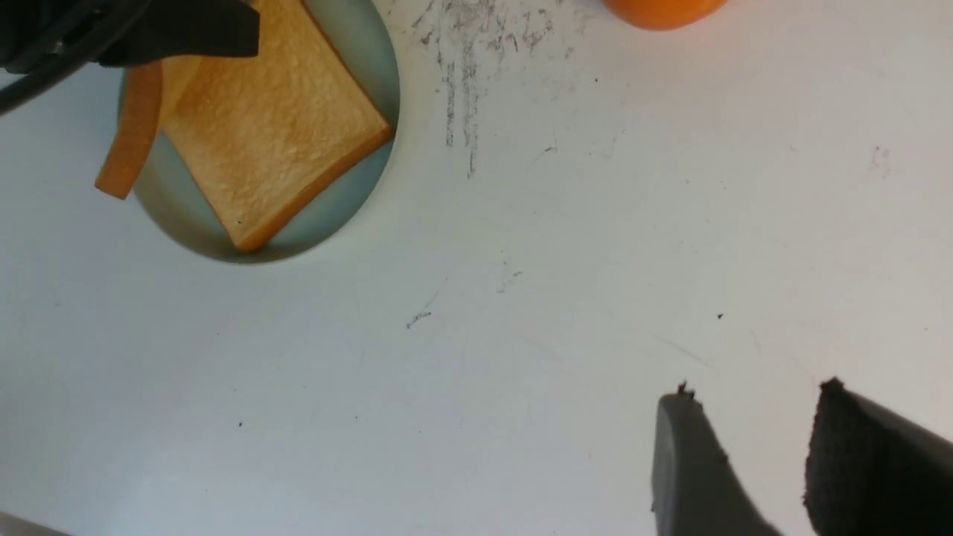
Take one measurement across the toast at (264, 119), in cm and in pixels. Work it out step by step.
Real size ~ 11.1 cm
Edge pixels: (191, 171), (343, 64)
Size in pixels = sqrt((343 - 191)**2 + (171 - 64)**2) = 186 px
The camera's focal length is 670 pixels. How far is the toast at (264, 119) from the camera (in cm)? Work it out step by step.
Depth = focal length * real size / size in pixels = 670 * 11.1 / 186 = 40.0 cm
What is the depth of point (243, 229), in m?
0.40
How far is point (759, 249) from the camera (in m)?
0.35
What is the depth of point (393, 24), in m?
0.40
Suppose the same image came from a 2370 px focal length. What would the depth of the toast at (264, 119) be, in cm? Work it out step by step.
Depth = focal length * real size / size in pixels = 2370 * 11.1 / 186 = 141.4 cm
